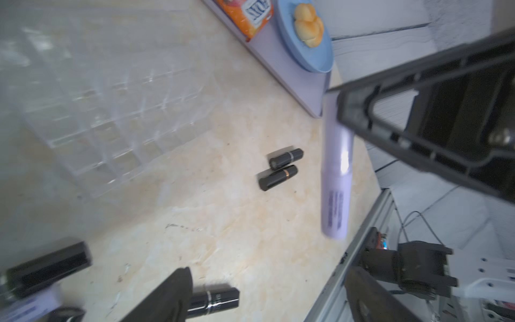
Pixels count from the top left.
**With this view, which vertical direction should the gripper go to avoid bumping into the snack packet at pixel <249, 14>?**
Down

**Is the lilac tray at pixel <306, 85> out of reach for the gripper fingertips if they can only go 77 centimetres in a straight line? Return a boolean.**
False

**Is the claw right of the snack packet at pixel <249, 14>? Return a boolean.**
True

